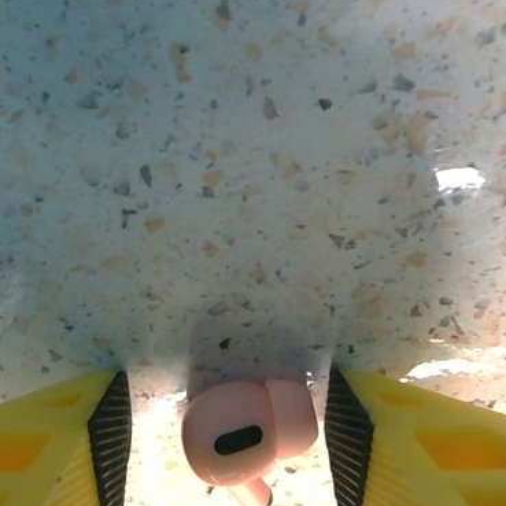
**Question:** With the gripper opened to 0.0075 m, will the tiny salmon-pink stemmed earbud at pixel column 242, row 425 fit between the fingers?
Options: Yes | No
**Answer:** No

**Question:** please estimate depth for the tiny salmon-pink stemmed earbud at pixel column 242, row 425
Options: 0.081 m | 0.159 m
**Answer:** 0.081 m

